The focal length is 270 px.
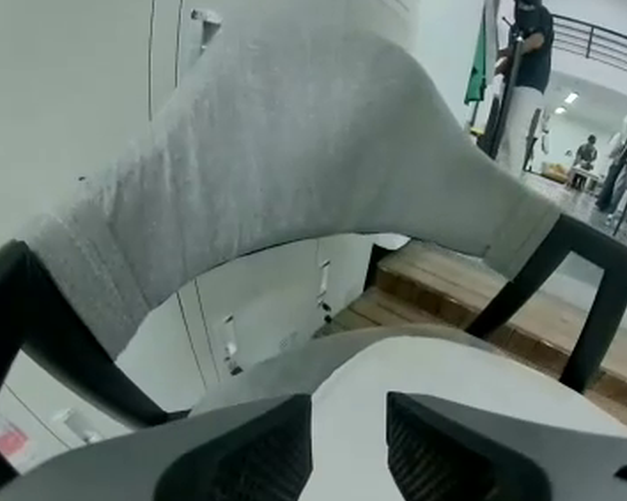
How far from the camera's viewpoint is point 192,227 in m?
0.247

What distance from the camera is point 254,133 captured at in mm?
274

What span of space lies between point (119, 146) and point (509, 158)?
1.952 m

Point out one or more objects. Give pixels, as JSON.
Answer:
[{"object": "cushion", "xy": [491, 385]}]

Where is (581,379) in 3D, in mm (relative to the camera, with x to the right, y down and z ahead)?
(337, 163, 219)

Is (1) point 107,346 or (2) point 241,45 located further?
(2) point 241,45

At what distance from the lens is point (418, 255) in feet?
3.371

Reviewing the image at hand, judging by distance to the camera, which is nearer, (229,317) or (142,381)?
(142,381)

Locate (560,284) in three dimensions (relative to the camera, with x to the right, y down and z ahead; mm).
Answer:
(1018, 128, 837)

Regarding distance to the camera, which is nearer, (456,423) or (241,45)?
(456,423)

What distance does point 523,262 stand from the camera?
0.943 ft

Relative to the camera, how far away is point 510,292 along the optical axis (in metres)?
0.312

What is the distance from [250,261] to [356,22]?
394mm

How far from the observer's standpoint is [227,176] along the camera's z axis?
267 millimetres

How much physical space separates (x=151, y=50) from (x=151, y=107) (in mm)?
61

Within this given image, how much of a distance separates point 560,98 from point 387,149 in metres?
6.097

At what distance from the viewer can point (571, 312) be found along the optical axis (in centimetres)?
74.9

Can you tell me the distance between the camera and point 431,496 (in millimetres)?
59
